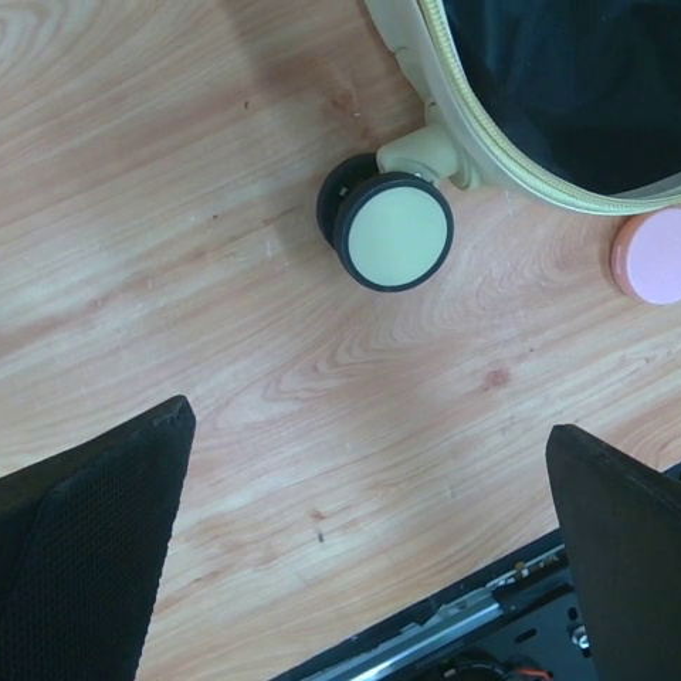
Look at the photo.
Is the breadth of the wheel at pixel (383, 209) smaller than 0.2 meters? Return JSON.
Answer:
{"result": true}
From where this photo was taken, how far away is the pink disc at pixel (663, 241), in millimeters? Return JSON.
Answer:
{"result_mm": 344}
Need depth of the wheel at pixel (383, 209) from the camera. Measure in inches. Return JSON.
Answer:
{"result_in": 10.4}
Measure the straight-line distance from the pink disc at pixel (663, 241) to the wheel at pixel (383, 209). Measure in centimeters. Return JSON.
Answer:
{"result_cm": 17.8}
